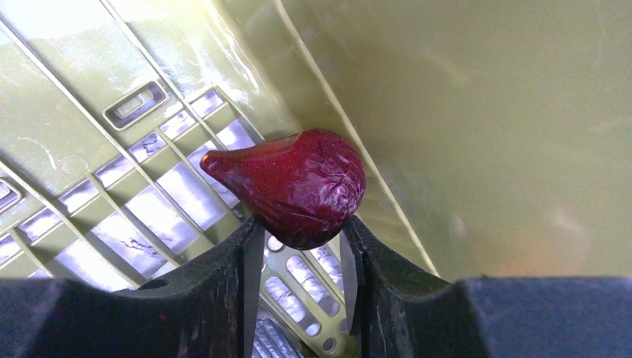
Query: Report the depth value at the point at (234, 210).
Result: It's 6.2 in away.
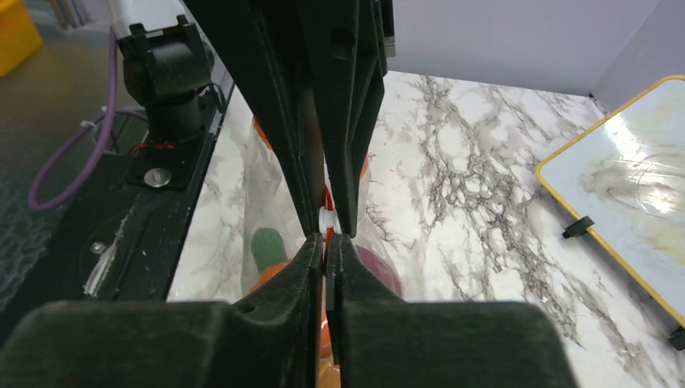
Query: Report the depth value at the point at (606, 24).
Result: It's 26.1 in away.
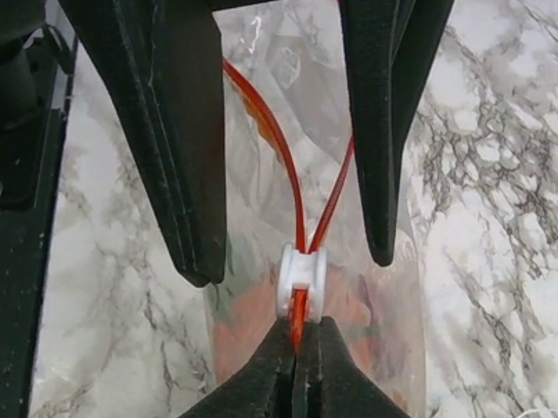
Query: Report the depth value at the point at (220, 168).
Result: It's 5.7 in away.
